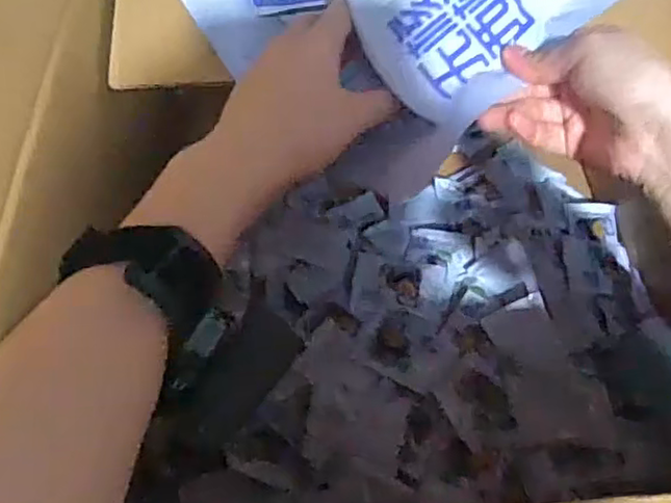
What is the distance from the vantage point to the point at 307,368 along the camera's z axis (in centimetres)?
55.7

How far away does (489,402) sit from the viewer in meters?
0.520

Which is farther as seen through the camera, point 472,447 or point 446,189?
point 446,189

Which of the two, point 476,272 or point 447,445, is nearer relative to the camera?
point 447,445

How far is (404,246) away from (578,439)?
21.3 cm

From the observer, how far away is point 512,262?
58.7cm

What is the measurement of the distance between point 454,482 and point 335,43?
30.2 cm

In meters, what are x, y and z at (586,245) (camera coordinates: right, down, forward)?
(0.226, -0.005, 0.604)

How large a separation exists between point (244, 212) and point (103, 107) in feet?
0.600

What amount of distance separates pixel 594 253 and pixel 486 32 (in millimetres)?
305

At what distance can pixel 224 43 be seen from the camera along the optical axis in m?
0.408

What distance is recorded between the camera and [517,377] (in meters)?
0.531

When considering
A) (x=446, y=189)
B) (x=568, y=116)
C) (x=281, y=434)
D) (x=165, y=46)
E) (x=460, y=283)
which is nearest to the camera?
(x=568, y=116)

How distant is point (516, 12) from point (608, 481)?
336 millimetres

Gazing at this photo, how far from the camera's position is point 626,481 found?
0.491 meters

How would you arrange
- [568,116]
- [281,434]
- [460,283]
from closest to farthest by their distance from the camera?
1. [568,116]
2. [281,434]
3. [460,283]

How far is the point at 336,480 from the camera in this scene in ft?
1.631

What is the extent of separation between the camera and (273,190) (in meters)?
0.324

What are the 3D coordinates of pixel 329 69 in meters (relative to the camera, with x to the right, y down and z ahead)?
(-0.003, -0.095, 0.351)

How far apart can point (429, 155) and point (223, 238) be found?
116mm

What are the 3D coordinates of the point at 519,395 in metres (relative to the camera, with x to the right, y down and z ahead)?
(0.141, 0.108, 0.524)

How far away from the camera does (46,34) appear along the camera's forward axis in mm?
383

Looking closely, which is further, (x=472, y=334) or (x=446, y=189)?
(x=446, y=189)
